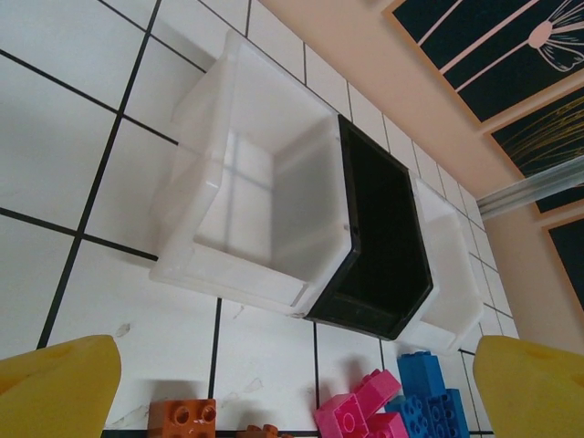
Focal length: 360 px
Input: Say whether point <525, 46> sits closer to the lens than point <71, 26> does. Format: JSON
Output: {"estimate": false}
Input: Is the distance from the camera to point <116, 235> smaller than the distance from the camera to point <141, 63>? Format: JSON
Output: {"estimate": true}
Input: How far away does point <488, 343> sit from the point where this was shot? (Unit: m) Format: JSON
Output: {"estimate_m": 0.088}
Input: Let me know the depth of point <225, 69>. (Unit: m) Format: JSON
Output: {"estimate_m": 0.241}
